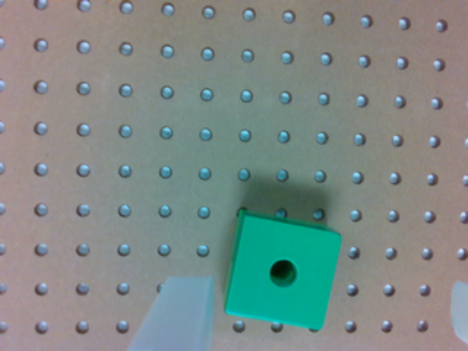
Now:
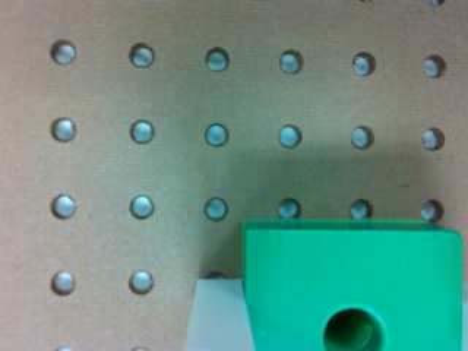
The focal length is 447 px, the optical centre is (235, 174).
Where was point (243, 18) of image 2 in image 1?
[219, 112]
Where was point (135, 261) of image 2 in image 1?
[161, 239]
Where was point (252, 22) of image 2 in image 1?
[223, 114]
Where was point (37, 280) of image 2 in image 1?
[110, 248]
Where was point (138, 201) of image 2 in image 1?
[162, 207]
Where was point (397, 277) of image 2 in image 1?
[287, 248]
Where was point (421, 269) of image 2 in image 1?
[299, 245]
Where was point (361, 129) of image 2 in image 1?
[282, 170]
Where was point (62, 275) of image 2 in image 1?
[123, 246]
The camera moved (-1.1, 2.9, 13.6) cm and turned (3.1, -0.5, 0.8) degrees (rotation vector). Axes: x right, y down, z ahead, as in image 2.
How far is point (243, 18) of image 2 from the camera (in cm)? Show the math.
Same point in image 1: (219, 112)
Lens distortion: small
With the camera's turn undone = (219, 112) rotated by (-3.1, 0.5, -0.8) degrees = (222, 137)
Disparity in y = 137 - 18 = 119 px
Pixels from centre = 137 - 174 = -37 px
Depth = (focal length * move down - pixels from centre * move ahead) / disparity = (447 * 2.9 - (-37) * 13.6) / 119 = (1296.3 - (-503.2)) / 119 = 1799.5 / 119 = 15.1 cm
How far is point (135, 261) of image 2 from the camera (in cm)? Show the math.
Same point in image 1: (161, 239)
Lens distortion: small
With the camera's turn undone = (161, 239) rotated by (-3.1, 0.5, -0.8) degrees = (165, 265)
Disparity in x = 165 - 135 = 30 px
Pixels from centre = 165 - 235 = -70 px
Depth = (focal length * move right - pixels from centre * move ahead) / disparity = (447 * (-1.1) - (-70) * 13.6) / 30 = (-491.7 - (-952)) / 30 = 460.3 / 30 = 15.3 cm
